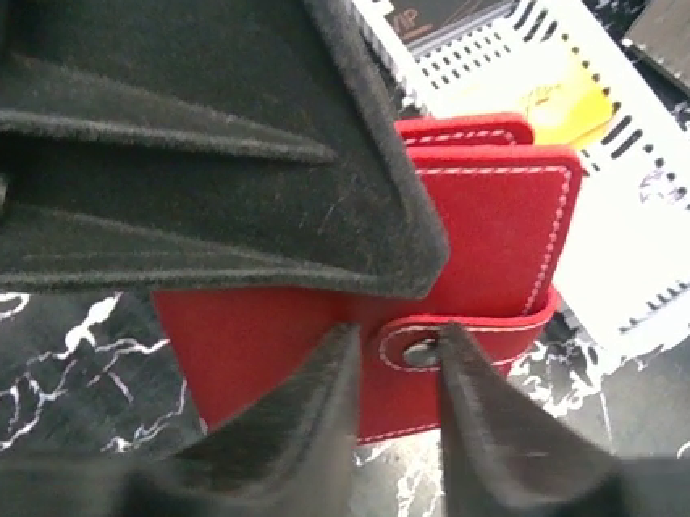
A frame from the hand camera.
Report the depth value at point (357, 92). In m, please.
Its depth is about 0.098 metres.
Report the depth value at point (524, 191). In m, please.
Its depth is about 0.122 metres.
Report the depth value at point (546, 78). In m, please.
Its depth is about 0.371 metres.
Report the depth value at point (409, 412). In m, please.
Its depth is about 0.163 metres.
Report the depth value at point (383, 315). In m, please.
Its depth is about 0.141 metres.
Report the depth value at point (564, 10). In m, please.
Its depth is about 0.373 metres.
